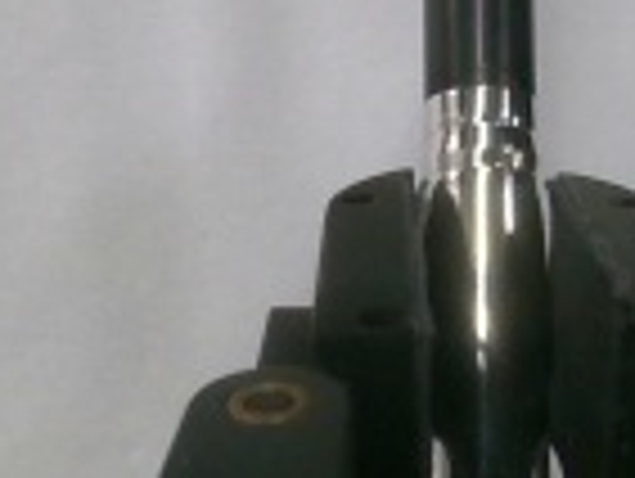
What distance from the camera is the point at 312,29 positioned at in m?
0.178

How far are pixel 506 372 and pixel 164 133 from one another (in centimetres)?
9.2

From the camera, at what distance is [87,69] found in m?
0.174

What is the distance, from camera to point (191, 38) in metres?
0.176

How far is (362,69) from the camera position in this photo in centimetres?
17.5

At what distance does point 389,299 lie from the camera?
0.292 ft

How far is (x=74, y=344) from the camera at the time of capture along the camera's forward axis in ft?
0.517

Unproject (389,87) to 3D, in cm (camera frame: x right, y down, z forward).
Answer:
(1.3, -2.6, 17.4)

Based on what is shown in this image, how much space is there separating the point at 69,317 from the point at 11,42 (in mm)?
49

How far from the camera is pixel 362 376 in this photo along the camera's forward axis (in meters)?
0.085

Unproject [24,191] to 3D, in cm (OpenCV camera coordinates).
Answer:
(-4.7, -0.7, 16.6)

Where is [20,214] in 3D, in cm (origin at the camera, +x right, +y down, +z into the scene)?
(-4.7, -0.4, 16.5)

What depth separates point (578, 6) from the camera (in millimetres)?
181

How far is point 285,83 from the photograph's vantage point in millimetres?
174

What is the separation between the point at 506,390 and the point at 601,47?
103 mm

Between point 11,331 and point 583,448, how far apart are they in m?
0.101

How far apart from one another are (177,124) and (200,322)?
0.035 m
